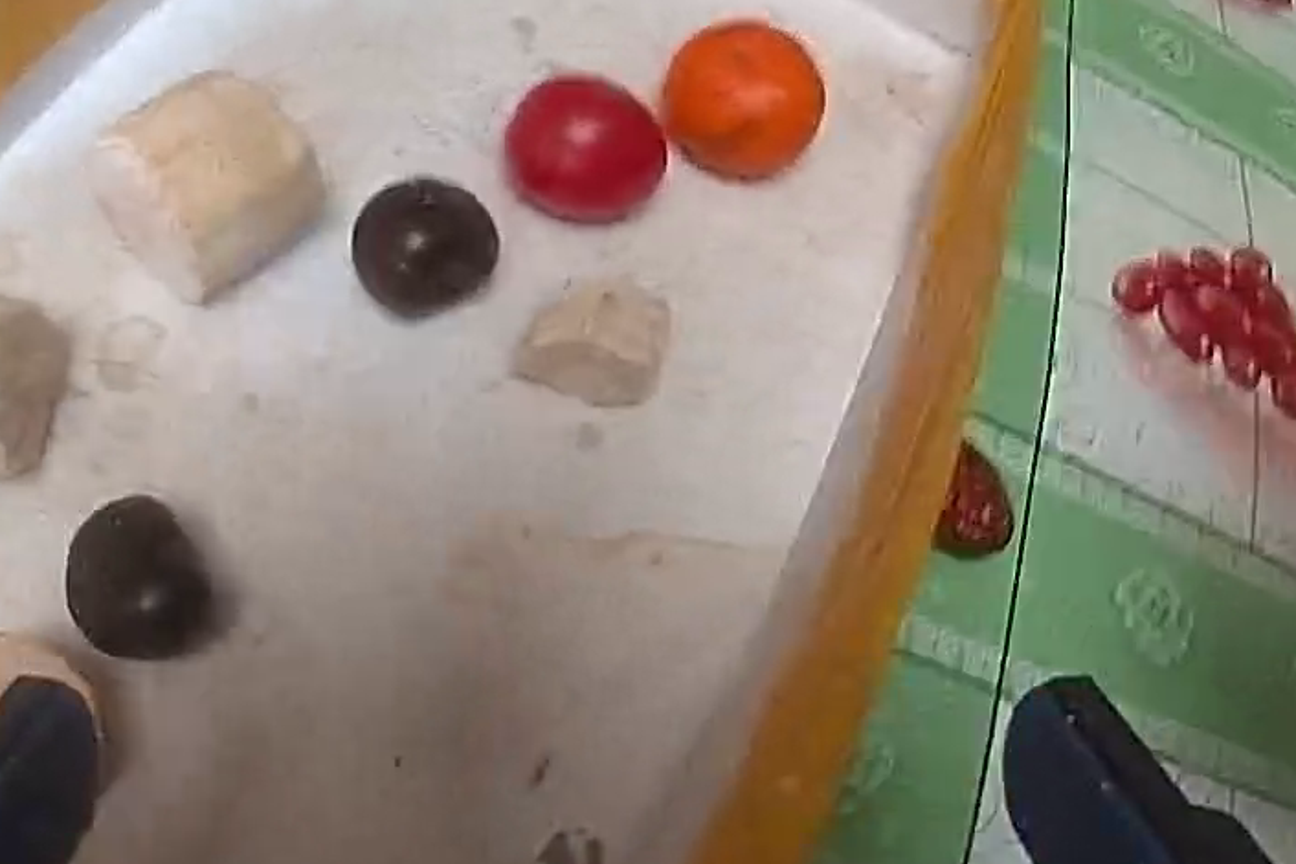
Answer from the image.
Operator: Without touching the camera, which way should the dark round fruit at <426, 248> be moved sideways so that it's centred horizontally in the frame?
Robot: right
Operator: To land on the orange at <742, 90>, should the dark round fruit at <426, 248> move up or down on screen?
Robot: up
Operator: In comparison with the dark round fruit at <426, 248>, is the orange at <742, 90> positioned left or right in the photo?
Robot: right
